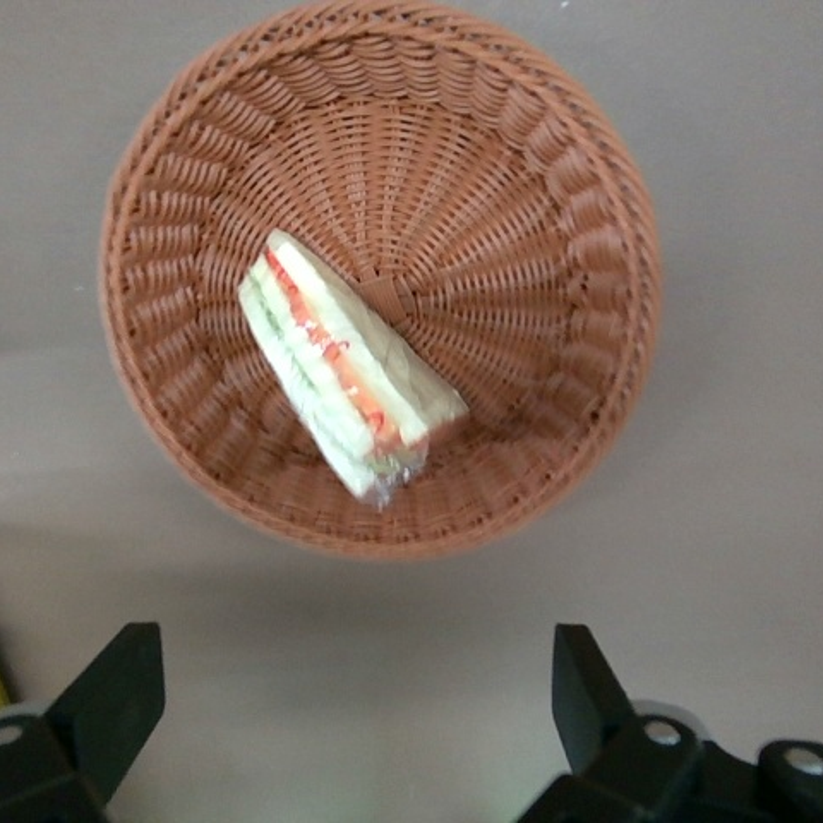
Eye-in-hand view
The left-right offset of the sandwich at pixel column 348, row 369 with respect to the end effector is 0.017 m to the left.
With respect to the gripper tips, the lateral displacement of the reddish-brown wicker basket at pixel column 546, row 223 is 0.088 m to the right.
The distance between the lens and the reddish-brown wicker basket at pixel column 546, row 223 is 0.370 m.
To be aimed dead at the reddish-brown wicker basket at pixel column 546, row 223, I should move in my camera view up.
The approach-axis offset between the TCP and the sandwich at pixel column 348, row 369 is 0.159 m.
